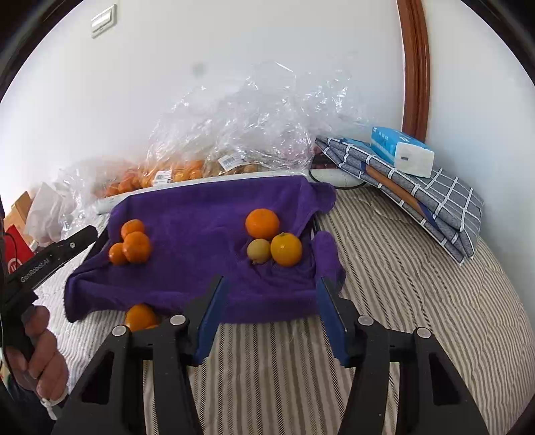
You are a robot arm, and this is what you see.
- Tap the loose orange @ <140, 316> on its side farthest from the small yellowish fruit @ <258, 251>. Does it scoot left or right as the camera sees it?
= right
- Would lifting the tissue pack straight up in the picture leave it on the right side of the image?
= yes
- With col = 1 - int(2 * x / width), which index would the loose orange @ <140, 316> get, column 0 or column 1?
= column 1
- Would a gripper starting at the right edge of the image have more or less risk of hitting the folded checked cloth @ <418, 201> than one at the left edge?
= more
- Seen from the camera, in which direction would pushing the tissue pack sideways never bring it nearer to the small yellowish fruit @ <258, 251>: right or left?
= right
